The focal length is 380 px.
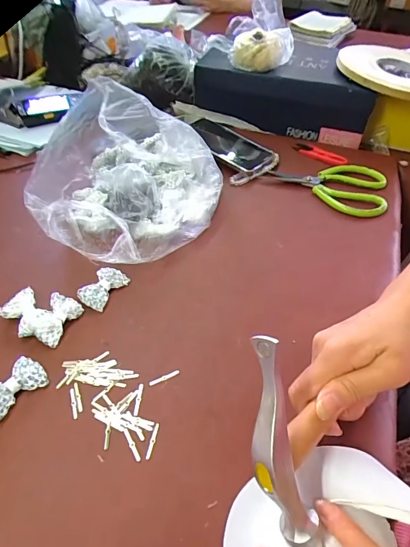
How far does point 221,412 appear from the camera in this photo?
0.338 metres

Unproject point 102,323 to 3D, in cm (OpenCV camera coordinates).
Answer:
(-11.0, 5.4, 40.6)

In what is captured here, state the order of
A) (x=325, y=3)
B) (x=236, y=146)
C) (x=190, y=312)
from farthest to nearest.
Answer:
(x=325, y=3)
(x=236, y=146)
(x=190, y=312)

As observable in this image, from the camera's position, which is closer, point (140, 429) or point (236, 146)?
point (140, 429)

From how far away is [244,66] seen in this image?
66.9cm

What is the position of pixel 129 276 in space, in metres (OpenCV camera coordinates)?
(-0.090, 0.003, 0.449)

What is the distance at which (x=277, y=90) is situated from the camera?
65.5 cm

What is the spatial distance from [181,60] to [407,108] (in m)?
0.420

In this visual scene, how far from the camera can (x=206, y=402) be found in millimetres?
347

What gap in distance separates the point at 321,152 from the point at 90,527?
611 millimetres

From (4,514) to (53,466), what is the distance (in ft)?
0.141

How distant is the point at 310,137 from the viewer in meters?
0.694

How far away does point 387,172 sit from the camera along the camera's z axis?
0.598 m

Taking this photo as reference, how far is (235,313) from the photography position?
42.0 centimetres

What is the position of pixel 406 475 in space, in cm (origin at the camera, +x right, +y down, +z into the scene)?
(19.9, 20.0, 37.4)

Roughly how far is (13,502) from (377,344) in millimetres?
301

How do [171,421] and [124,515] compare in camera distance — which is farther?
[171,421]

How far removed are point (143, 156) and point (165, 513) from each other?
0.385 meters

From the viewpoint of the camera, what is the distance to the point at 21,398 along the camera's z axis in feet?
1.123

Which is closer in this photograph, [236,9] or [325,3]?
[236,9]

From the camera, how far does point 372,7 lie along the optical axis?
69.71 inches

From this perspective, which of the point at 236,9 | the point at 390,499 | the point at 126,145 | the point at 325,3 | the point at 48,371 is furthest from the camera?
the point at 325,3

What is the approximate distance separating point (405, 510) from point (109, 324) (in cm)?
30.2
